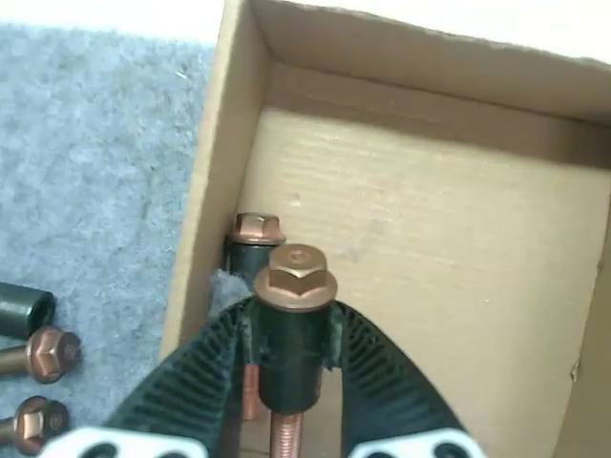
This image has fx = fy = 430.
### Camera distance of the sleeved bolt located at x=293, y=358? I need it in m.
about 0.111m

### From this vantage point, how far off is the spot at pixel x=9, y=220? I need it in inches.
about 6.3in

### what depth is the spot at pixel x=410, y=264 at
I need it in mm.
about 163mm

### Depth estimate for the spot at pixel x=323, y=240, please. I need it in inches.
about 6.4in

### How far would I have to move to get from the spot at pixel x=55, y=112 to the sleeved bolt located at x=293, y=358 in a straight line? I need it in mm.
about 128mm

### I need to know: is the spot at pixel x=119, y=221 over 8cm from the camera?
yes

